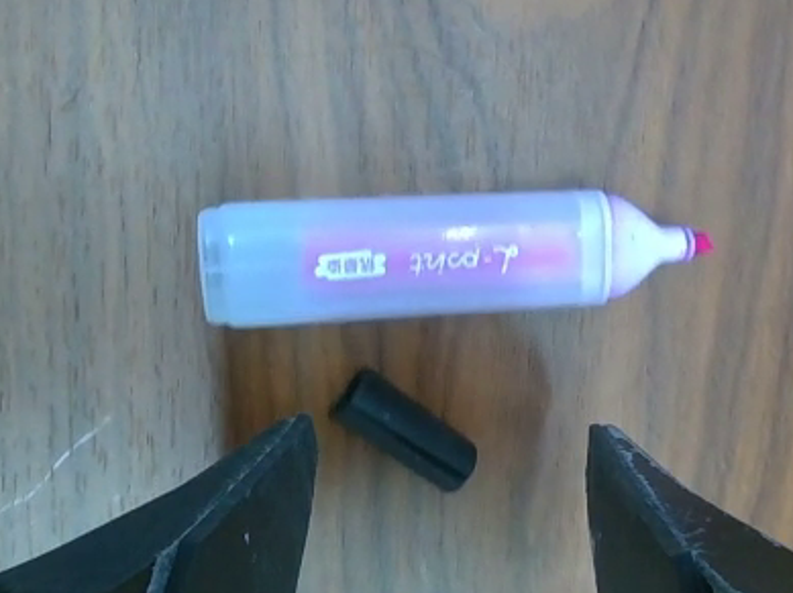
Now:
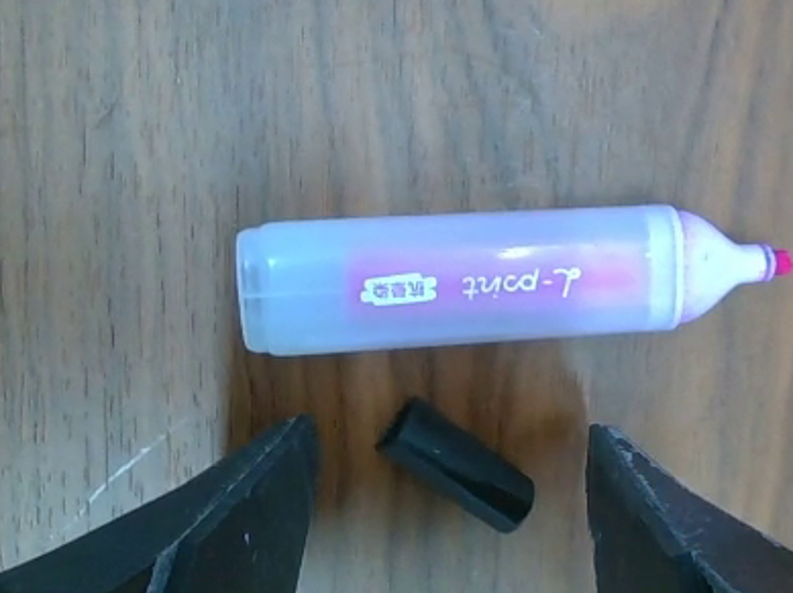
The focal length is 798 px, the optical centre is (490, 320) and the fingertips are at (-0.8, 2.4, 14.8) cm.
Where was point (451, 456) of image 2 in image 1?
[400, 421]
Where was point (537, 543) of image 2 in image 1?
[479, 500]
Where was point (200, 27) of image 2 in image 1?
[162, 17]
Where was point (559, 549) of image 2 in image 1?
[501, 506]
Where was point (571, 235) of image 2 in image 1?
[510, 216]
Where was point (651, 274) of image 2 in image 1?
[582, 252]
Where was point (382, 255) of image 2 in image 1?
[334, 234]
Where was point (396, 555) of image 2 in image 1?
[348, 514]
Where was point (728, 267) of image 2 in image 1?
[653, 247]
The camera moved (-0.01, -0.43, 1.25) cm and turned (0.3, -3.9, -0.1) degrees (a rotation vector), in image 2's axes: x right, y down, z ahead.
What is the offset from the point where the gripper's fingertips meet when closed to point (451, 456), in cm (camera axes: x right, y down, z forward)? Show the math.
Same point in image 1: (400, 421)
Lens distortion: small
Without the rotation = (400, 421) rotated by (-0.3, 3.9, 0.1) degrees = (454, 425)
Disparity in y = 425 - 456 = -31 px
Pixels from centre = 425 - 320 = 105 px
Depth = (focal length · move down - pixels from centre · move ahead) / disparity = (798 · (-0.43) - 105 · 1.25) / (-31) = (-343.14 - 131.25) / (-31) = -474.39 / (-31) = 15.3 cm
Right of the camera = (x - centre x) · depth / focal length = (451 - 490) · 15.3 / 798 = -0.7 cm
Down from the camera = (y - centre y) · depth / focal length = (456 - 320) · 15.3 / 798 = 2.6 cm
From the fingertips = (right, down, depth) - fingertips = (-0.7, 2.6, 15.3) - (-0.8, 2.4, 14.8) = (0.1, 0.2, 0.5) cm
Would closing now pinch that exact spot? yes
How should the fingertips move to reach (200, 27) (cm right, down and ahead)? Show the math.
Same point in image 1: (162, 17)
Lens distortion: small
Without the rotation = (162, 17) rotated by (-0.3, 3.9, 0.1) degrees = (225, 29)
Disparity in x = 225 - 200 = 25 px
Pixels from centre = 225 - 490 = -265 px
Depth = (focal length · move right - pixels from centre · move ahead) / disparity = (798 · (-0.01) - (-265) · 1.25) / 25 = (-7.98 - (-331.25)) / 25 = 323.27 / 25 = 12.9 cm
Right of the camera = (x - centre x) · depth / focal length = (200 - 490) · 12.9 / 798 = -4.7 cm
Down from the camera = (y - centre y) · depth / focal length = (27 - 320) · 12.9 / 798 = -4.7 cm
From the fingertips = (right, down, depth) - fingertips = (-4.7, -4.7, 12.9) - (-0.8, 2.4, 14.8) = (-3.9, -7.1, -1.9) cm
Would closing now pinch that exact spot? no
